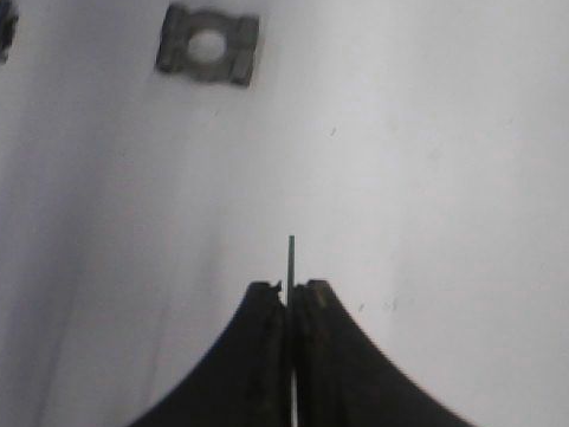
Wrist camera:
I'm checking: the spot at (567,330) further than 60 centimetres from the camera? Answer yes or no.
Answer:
No.
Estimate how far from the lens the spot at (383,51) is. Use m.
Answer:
0.331 metres.
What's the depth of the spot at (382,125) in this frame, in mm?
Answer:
318 millimetres.
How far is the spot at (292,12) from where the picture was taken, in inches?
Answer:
13.2 inches.
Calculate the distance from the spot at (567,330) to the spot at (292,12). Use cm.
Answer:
22.4 centimetres.
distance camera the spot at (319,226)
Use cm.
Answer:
30.2 centimetres.
